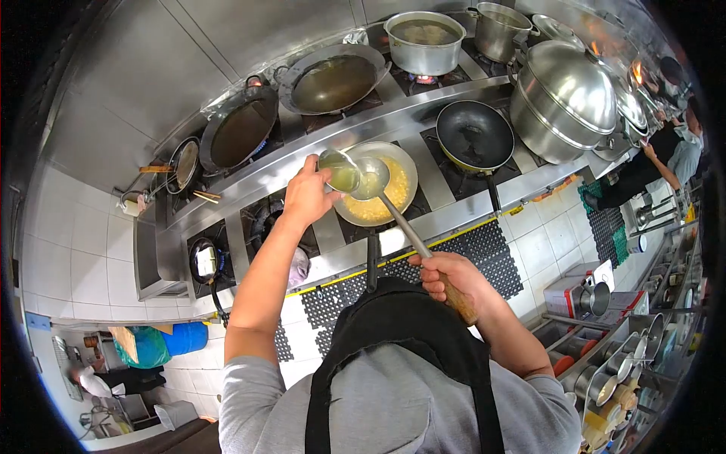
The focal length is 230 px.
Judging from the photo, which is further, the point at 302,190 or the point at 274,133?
the point at 274,133

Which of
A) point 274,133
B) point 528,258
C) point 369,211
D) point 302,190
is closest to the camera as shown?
point 302,190

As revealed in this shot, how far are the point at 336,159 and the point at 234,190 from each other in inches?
23.18

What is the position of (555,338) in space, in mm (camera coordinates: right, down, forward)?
(1353, 809, 1061)

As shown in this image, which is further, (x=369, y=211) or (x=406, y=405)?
(x=369, y=211)

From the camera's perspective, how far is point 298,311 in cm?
156.4

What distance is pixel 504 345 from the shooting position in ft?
1.066

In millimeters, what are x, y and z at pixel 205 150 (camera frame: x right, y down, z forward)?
(-673, -313, 789)

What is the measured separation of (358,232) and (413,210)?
0.196 metres

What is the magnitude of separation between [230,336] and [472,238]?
152.4 cm

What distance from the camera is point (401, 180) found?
0.741 m

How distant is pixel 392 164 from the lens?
2.518 feet

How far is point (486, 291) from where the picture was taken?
1.143 ft

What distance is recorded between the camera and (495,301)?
34.5 centimetres

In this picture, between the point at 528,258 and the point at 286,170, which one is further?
the point at 528,258

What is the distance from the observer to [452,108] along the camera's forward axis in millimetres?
741

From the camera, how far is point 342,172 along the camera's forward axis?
60.1cm

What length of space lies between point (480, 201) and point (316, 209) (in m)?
0.606

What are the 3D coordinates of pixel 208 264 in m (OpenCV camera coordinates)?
(-0.677, 0.179, 0.839)

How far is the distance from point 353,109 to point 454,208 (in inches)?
20.46

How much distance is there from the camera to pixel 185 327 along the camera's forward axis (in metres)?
1.390

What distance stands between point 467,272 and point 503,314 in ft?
0.371

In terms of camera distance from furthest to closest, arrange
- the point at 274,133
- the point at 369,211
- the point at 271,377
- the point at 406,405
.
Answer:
the point at 274,133, the point at 369,211, the point at 271,377, the point at 406,405
